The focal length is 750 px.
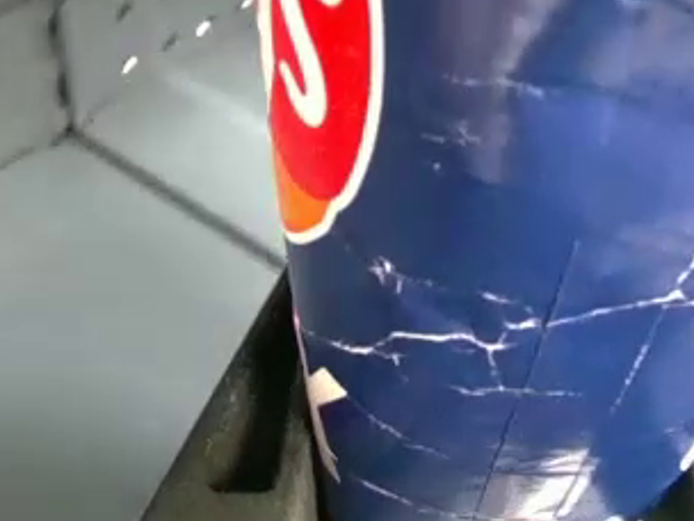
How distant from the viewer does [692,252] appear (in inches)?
2.13

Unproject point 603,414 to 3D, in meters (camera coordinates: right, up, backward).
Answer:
(0.024, -0.015, -0.069)

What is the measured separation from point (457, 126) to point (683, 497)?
6.1 cm

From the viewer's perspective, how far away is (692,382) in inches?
2.64

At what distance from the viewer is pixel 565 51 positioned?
0.044 meters

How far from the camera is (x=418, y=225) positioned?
0.183 feet

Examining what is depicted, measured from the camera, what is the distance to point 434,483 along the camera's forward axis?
7.8 centimetres

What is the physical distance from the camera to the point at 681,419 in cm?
7.2

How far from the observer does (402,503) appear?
0.083 metres

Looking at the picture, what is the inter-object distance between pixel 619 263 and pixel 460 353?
16 mm

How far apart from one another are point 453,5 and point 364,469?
53 millimetres

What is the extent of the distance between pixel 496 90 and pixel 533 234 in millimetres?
12

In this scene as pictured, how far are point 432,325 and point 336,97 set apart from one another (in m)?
0.020

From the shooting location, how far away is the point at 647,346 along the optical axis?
0.062 m

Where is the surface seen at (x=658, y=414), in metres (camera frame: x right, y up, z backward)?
(0.031, -0.015, -0.070)

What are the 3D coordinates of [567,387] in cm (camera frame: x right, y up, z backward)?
(2.0, -1.1, -6.5)

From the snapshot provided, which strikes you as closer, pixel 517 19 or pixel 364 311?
pixel 517 19

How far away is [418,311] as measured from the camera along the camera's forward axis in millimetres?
62
